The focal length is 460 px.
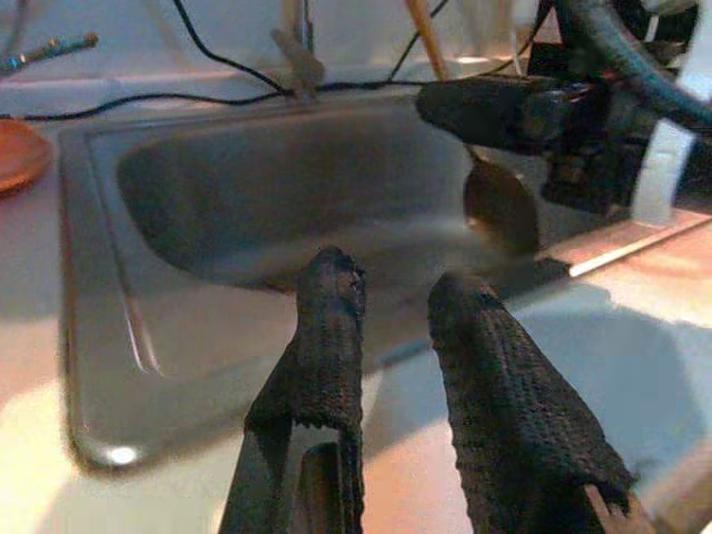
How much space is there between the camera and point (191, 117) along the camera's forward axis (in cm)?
44.3

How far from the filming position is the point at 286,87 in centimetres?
53.4

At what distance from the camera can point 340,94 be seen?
53.7 centimetres

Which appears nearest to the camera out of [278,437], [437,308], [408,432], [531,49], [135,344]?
[278,437]

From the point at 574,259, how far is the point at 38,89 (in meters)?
0.496

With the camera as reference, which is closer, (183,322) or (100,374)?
(100,374)

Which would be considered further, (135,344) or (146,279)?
(146,279)

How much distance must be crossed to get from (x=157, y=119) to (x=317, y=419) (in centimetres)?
44.5

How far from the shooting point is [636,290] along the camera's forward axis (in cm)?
18.4

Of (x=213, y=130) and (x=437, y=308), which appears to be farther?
(x=213, y=130)

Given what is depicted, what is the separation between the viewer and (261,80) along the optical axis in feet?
1.725

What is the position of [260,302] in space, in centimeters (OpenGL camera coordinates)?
(-3.8, -1.2, -17.3)

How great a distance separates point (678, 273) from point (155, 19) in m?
0.505

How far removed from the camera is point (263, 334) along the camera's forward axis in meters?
0.156

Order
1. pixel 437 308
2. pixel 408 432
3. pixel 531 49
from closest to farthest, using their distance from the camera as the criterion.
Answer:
pixel 437 308, pixel 408 432, pixel 531 49

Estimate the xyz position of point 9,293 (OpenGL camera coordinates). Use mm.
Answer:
(-143, -8, -182)

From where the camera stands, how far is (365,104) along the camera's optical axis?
52.7 centimetres

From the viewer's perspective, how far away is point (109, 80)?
1.492 feet

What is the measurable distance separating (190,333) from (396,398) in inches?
2.96

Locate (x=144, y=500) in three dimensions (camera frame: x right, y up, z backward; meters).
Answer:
(-0.052, -0.054, -0.107)

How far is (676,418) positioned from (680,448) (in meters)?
0.011

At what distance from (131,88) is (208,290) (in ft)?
1.293

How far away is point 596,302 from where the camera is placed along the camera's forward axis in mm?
177
